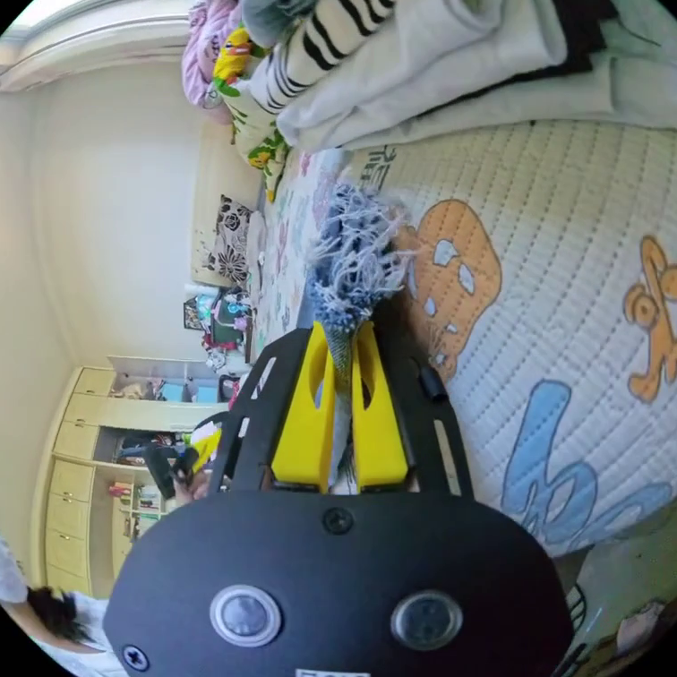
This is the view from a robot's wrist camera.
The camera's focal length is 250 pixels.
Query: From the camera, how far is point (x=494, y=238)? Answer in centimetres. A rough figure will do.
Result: ~10 centimetres.
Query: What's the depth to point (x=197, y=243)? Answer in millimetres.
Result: ~1720 millimetres.
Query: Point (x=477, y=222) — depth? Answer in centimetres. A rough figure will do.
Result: ~11 centimetres.
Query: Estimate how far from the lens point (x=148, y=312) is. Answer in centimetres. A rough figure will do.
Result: ~207 centimetres.
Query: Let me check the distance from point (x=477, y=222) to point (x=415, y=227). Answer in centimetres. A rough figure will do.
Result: ~5 centimetres.
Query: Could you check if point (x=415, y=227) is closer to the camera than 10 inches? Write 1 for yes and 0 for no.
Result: 1
